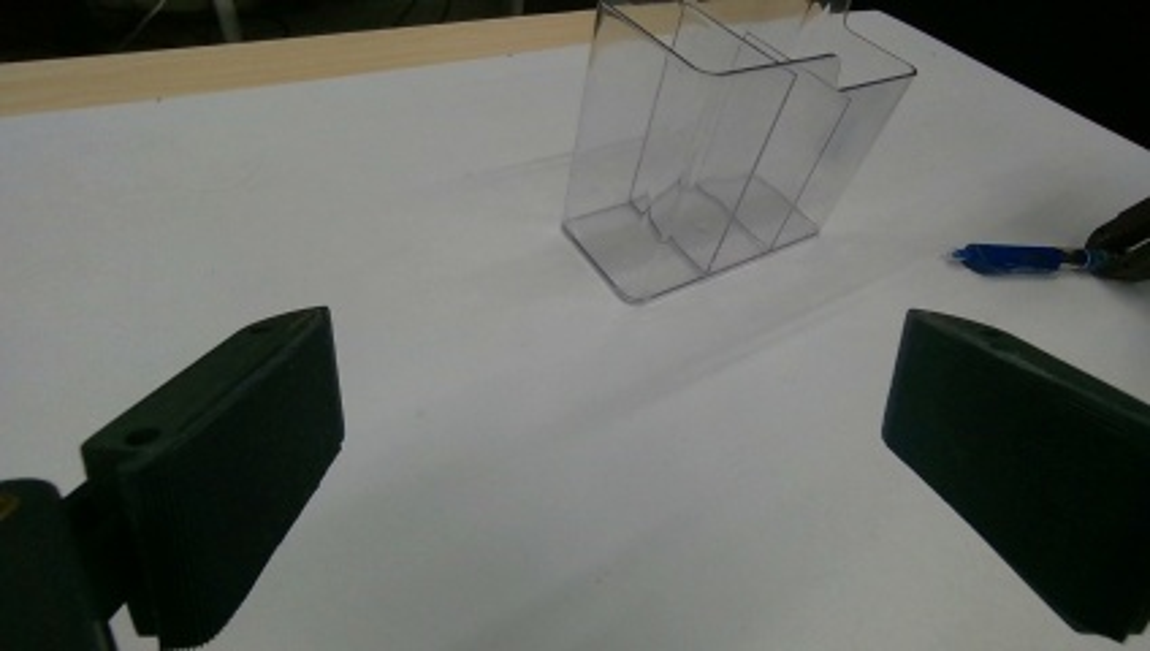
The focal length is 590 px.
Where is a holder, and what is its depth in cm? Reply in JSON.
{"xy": [725, 142], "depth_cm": 19.8}
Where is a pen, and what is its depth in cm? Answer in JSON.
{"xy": [1013, 256], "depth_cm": 29.8}
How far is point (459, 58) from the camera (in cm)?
40.9
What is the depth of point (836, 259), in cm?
29.0
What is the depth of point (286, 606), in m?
0.156
